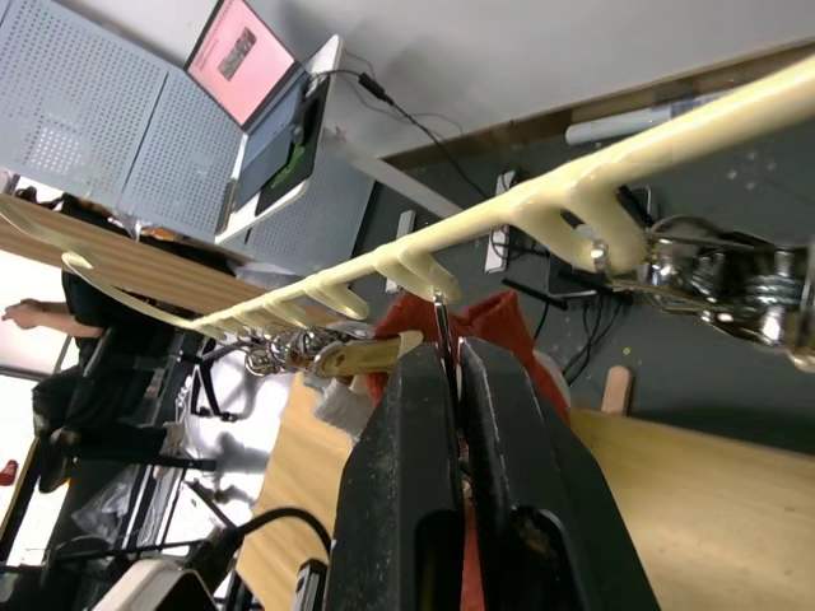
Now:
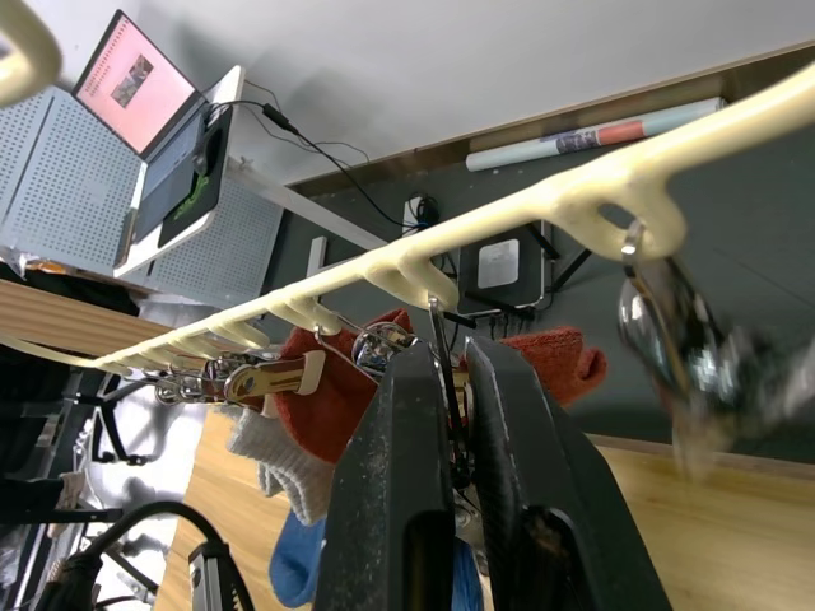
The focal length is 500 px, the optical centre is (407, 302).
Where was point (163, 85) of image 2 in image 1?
[265, 57]
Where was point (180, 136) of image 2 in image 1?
[279, 107]
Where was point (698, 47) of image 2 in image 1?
out of view
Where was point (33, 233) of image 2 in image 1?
[147, 201]
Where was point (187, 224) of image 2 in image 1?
[282, 193]
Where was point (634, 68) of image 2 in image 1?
[776, 22]
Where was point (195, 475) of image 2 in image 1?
[282, 435]
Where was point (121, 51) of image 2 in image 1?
[228, 25]
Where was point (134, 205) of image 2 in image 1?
[234, 176]
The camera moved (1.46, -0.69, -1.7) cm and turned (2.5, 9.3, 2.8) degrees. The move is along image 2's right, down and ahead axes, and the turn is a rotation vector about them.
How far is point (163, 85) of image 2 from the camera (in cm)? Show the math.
Match in image 1: (265, 57)
Lens distortion: small
Corrected for the turn = (265, 57) rotated by (-2.5, -9.3, -2.8) degrees = (164, 78)
Disparity in y = 78 - 85 = -7 px, too small to triangulate
Depth ≈ 111.4 cm
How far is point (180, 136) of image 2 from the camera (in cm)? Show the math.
Match in image 1: (279, 107)
Lens distortion: small
Corrected for the turn = (279, 107) rotated by (-2.5, -9.3, -2.8) degrees = (181, 130)
Disparity in y = 130 - 136 = -6 px, too small to triangulate
Depth ≈ 116.2 cm
